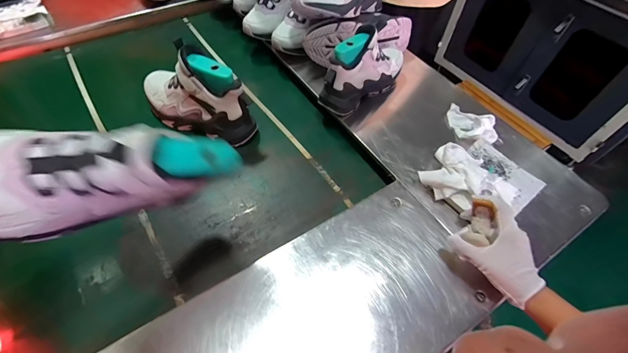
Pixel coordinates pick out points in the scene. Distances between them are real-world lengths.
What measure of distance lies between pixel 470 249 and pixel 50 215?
48.1 cm

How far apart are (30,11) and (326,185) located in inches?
34.74

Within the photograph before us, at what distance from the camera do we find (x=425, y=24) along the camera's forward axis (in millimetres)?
1806

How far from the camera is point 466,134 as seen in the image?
23.57 inches

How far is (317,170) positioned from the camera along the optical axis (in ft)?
1.956

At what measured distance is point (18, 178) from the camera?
0.882 feet

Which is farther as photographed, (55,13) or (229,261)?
(55,13)

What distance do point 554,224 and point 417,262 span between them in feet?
0.820

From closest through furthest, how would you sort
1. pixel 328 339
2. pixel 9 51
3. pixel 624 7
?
pixel 328 339 < pixel 9 51 < pixel 624 7

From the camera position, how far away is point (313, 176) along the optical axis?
58.6cm

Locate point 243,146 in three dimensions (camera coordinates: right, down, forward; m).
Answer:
(-0.141, -0.060, 0.621)

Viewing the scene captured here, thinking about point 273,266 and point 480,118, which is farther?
point 480,118

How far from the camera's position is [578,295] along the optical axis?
1.282 meters

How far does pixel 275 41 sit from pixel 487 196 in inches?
21.54

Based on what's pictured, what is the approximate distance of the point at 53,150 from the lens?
0.278 metres

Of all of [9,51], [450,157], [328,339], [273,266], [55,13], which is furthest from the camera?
[55,13]

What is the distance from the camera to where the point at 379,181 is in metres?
0.595

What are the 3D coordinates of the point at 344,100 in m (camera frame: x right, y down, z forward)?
(0.060, -0.152, 0.613)

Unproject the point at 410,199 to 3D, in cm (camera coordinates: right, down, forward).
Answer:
(16.6, 3.9, 52.9)

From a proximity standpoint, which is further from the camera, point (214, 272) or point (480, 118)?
point (480, 118)

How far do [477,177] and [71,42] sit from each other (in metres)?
1.014

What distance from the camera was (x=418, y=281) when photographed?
0.449 m

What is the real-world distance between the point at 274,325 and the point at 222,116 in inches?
14.58
